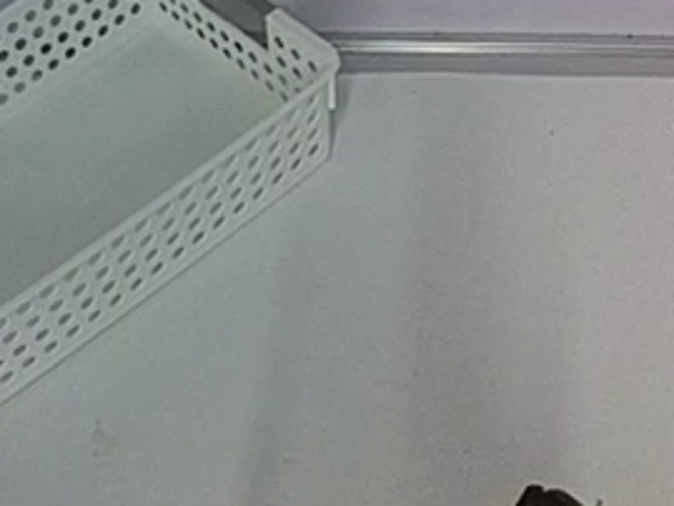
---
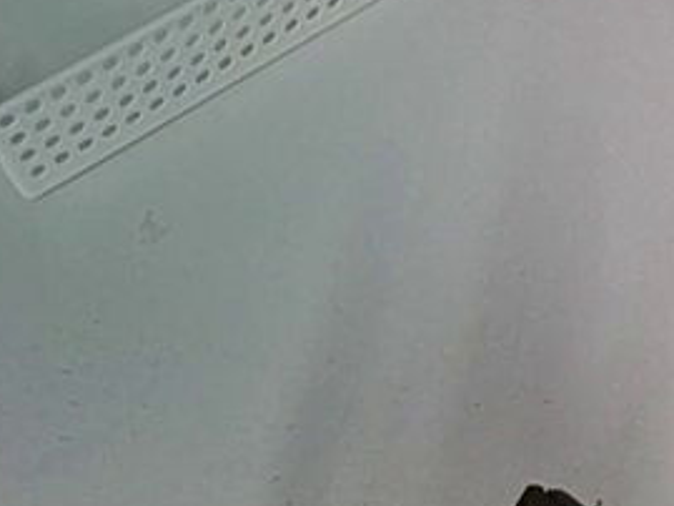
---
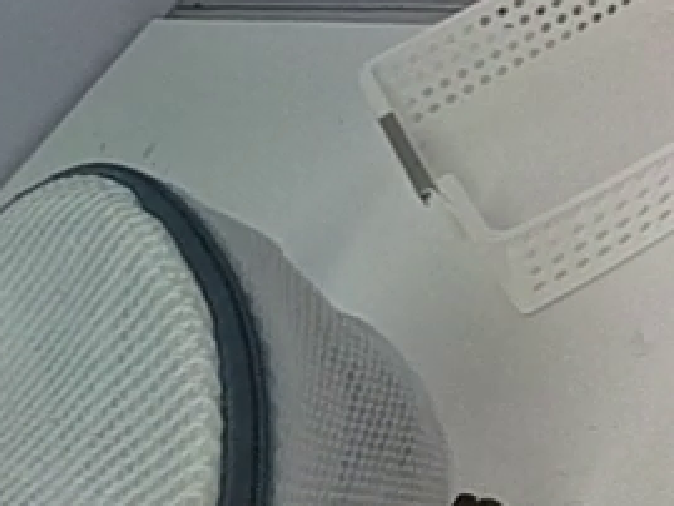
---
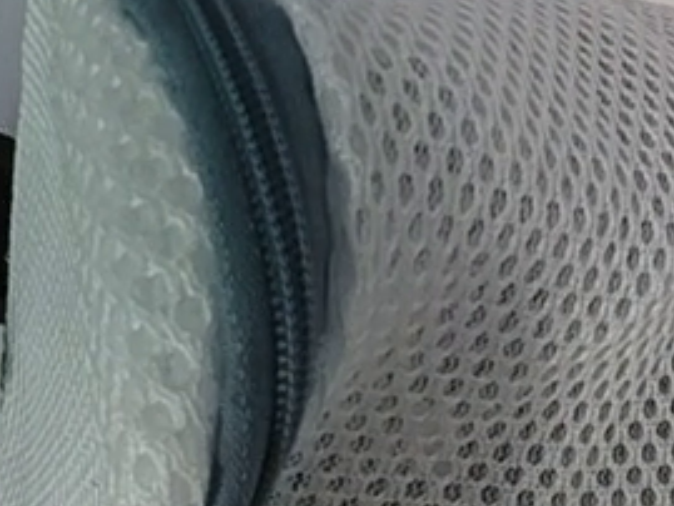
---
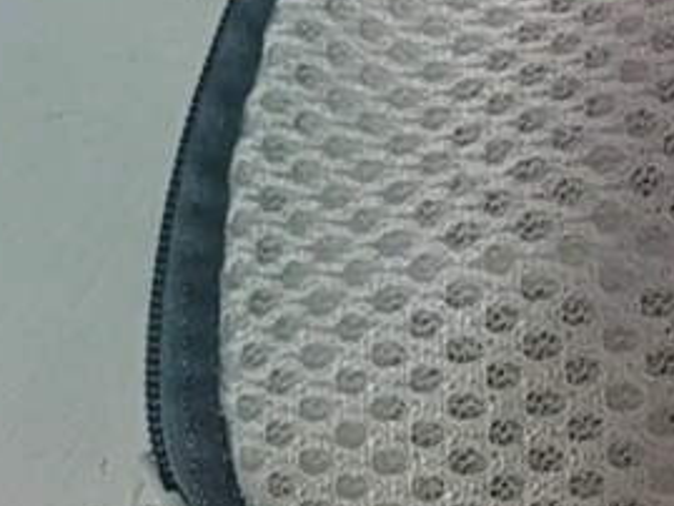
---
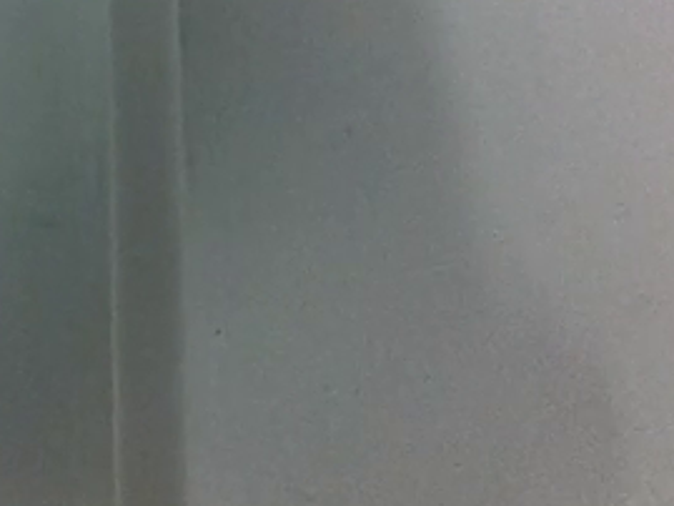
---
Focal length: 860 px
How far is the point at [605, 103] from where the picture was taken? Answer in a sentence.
The picture puts the point at [605, 103] at a depth of 14 cm.

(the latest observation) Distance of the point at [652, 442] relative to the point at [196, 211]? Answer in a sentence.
From the point at [196, 211] to the point at [652, 442] it is 9 cm.

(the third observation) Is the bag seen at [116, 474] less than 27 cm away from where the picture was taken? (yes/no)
yes

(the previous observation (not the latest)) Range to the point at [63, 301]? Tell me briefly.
The depth of the point at [63, 301] is 25 cm.

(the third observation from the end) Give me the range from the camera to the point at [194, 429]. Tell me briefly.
The point at [194, 429] sits 8 cm from the camera.

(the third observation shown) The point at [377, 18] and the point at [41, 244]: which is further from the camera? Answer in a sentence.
Given the point at [377, 18] and the point at [41, 244], the farther one from the lens is the point at [377, 18].

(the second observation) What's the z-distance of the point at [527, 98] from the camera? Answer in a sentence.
The distance between the lens and the point at [527, 98] is 46 cm.

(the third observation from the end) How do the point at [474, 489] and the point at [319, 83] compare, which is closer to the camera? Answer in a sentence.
Of the point at [474, 489] and the point at [319, 83], the camera is closer to the point at [319, 83].

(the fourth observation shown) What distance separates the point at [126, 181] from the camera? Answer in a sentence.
As far as I can tell, the point at [126, 181] is 8 cm from the camera.

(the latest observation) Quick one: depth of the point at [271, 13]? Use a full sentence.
The camera's distance to the point at [271, 13] comes out to 15 cm.

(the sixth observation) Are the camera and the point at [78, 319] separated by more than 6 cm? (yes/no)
yes

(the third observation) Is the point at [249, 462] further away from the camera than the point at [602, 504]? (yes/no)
no

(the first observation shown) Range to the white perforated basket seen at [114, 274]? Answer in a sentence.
From the lens, the white perforated basket seen at [114, 274] is about 45 cm away.

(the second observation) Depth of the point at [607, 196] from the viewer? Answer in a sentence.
The range from the camera to the point at [607, 196] is 43 cm.

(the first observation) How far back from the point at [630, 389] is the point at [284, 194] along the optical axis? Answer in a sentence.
The extra depth of the point at [284, 194] over the point at [630, 389] is 8 cm.

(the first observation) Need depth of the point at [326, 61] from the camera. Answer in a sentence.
As far as I can tell, the point at [326, 61] is 47 cm from the camera.

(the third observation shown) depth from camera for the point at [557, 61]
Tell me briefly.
The depth of the point at [557, 61] is 65 cm.

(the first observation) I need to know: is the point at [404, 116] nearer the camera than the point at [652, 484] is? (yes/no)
no

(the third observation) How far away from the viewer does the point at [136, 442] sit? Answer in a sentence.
Along the camera's viewing axis, the point at [136, 442] is 17 cm out.

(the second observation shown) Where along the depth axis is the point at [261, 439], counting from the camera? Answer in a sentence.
The distance between the lens and the point at [261, 439] is 39 cm.

